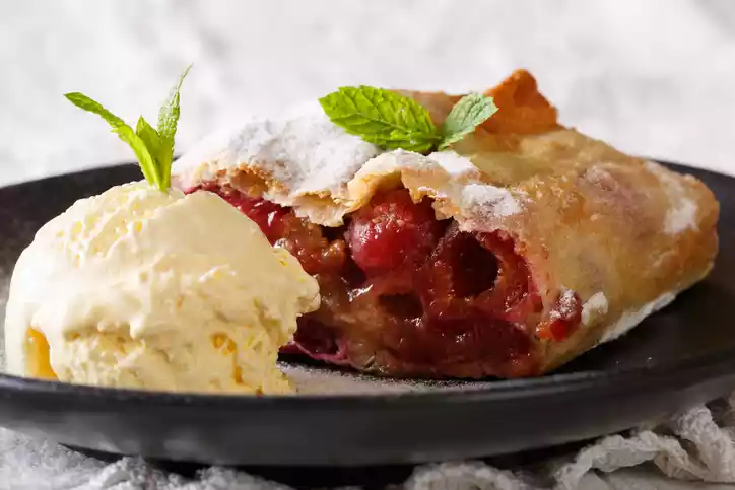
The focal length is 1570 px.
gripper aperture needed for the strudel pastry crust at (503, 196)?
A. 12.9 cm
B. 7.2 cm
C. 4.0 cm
B.
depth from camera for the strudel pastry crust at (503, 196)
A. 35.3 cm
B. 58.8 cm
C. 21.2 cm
A.
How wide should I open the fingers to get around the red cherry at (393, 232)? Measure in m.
0.020 m
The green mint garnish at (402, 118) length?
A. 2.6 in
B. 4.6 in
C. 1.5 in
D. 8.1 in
C.
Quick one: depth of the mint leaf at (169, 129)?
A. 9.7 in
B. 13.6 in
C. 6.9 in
B.
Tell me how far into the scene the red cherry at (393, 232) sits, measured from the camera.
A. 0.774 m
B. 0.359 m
B.
